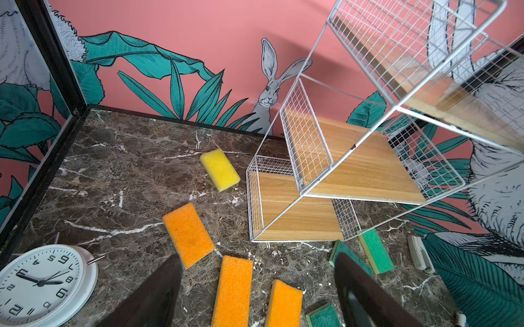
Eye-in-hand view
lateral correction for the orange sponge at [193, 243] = left
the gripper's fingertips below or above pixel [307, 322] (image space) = above
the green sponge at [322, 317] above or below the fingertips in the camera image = below
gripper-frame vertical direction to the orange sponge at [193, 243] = down
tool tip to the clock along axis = 107mm
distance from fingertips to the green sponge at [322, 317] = 445mm
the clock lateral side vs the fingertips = left
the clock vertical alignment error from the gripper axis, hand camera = down: 193mm
